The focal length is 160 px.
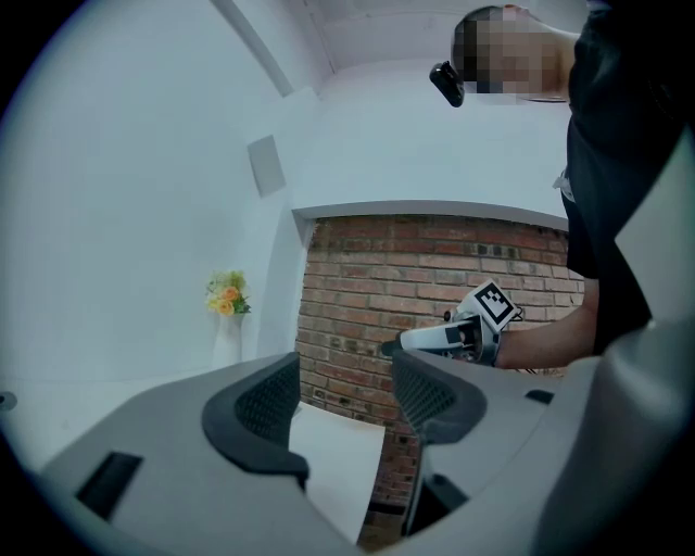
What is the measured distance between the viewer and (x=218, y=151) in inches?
15.80

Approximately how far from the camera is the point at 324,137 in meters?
0.66

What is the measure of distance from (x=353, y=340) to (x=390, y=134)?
2.840 feet

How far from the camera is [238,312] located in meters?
0.40

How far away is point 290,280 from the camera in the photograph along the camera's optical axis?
65.2 centimetres

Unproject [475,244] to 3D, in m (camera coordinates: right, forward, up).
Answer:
(0.486, 0.528, 0.121)

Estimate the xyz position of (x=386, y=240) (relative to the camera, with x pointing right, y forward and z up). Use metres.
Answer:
(0.154, 0.637, 0.144)

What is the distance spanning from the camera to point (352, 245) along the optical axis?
674 mm

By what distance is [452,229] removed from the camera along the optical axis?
0.56 m

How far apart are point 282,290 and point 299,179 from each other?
474 mm

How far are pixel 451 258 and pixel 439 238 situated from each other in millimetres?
92

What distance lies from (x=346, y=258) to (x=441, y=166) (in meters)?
0.50

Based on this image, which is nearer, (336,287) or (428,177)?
(428,177)

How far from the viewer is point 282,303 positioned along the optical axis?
0.61m

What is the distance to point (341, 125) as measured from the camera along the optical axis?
0.65m

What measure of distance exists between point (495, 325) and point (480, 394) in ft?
0.61

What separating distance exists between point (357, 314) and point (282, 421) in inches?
21.80

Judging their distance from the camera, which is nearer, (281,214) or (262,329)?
(262,329)

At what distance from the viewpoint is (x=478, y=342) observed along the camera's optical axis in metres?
0.16

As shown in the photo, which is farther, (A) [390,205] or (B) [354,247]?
(B) [354,247]

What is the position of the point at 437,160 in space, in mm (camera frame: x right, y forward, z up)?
(327, 481, 426)
